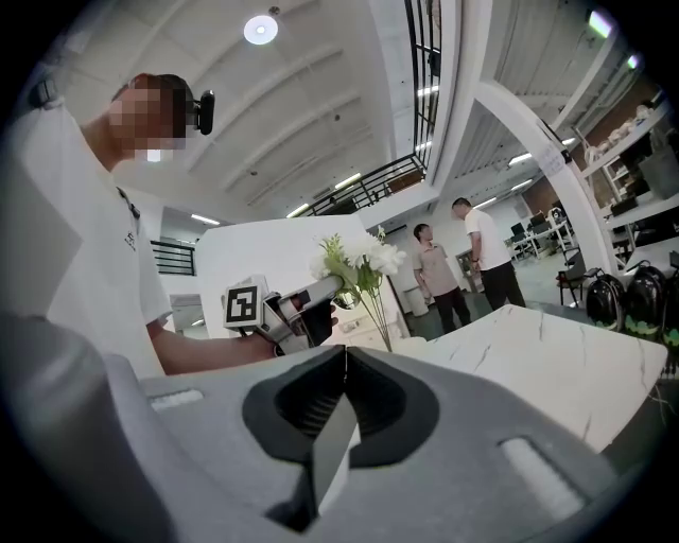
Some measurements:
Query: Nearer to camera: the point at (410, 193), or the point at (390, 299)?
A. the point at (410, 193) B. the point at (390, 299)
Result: B
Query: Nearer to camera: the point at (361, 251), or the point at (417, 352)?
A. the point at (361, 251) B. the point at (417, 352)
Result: A
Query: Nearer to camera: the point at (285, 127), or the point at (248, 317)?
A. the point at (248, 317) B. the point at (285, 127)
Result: A
